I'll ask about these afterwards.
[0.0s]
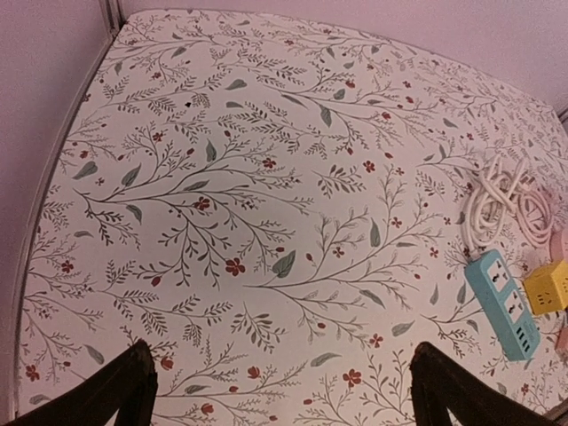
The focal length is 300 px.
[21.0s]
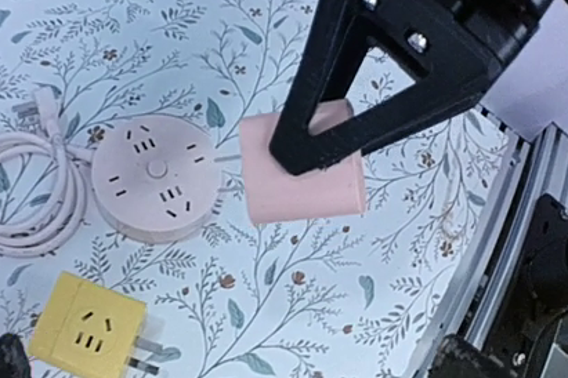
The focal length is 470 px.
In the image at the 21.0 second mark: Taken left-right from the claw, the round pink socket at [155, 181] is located 5.7 cm left.
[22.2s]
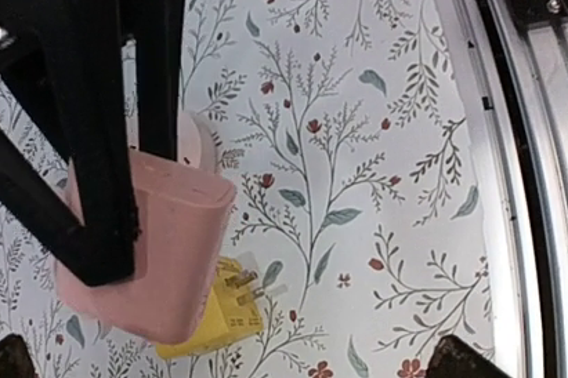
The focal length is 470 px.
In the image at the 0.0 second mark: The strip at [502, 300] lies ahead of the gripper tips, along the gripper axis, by 15.8 cm.
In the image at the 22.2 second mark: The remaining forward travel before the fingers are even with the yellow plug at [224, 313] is 14.8 cm.
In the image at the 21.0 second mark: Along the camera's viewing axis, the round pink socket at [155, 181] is 34.9 cm out.
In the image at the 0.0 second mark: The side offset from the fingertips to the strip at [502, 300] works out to 27.2 cm right.
